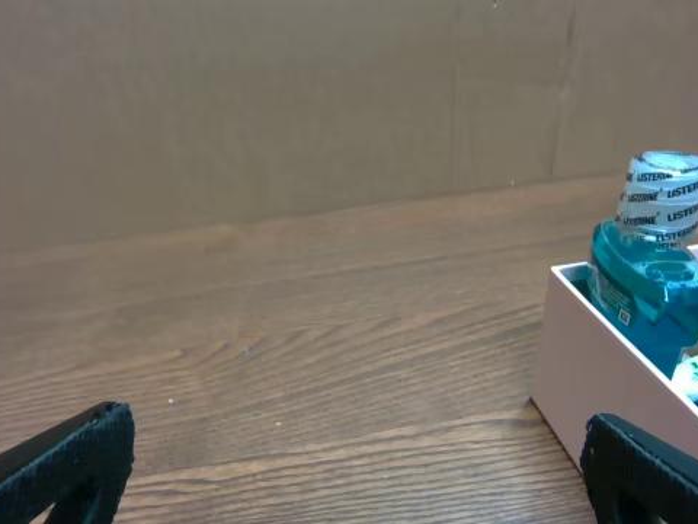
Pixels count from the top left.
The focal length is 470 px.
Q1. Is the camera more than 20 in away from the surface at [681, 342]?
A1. No

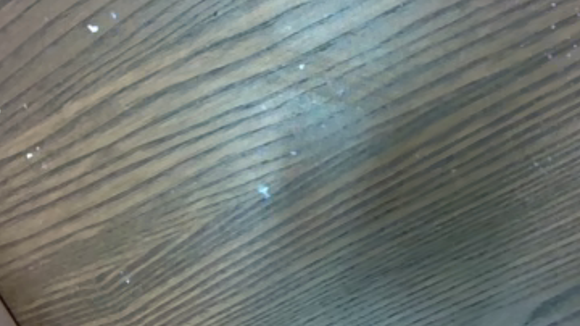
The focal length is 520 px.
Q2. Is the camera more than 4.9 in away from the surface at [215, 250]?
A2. Yes

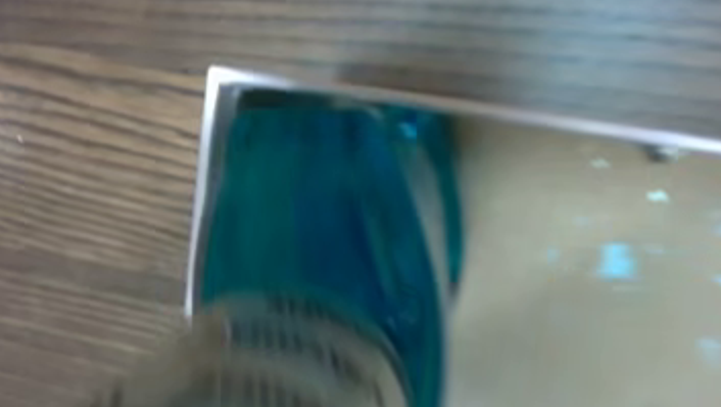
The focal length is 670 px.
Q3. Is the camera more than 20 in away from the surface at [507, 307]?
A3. No

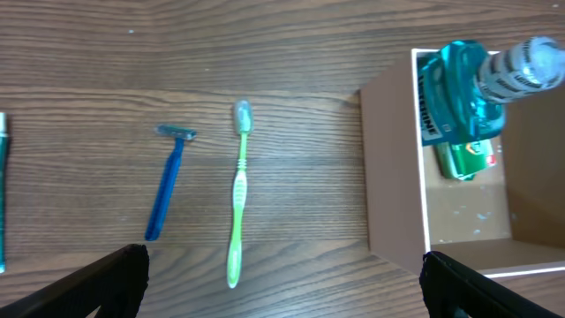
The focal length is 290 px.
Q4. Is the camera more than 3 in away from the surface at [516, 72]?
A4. Yes

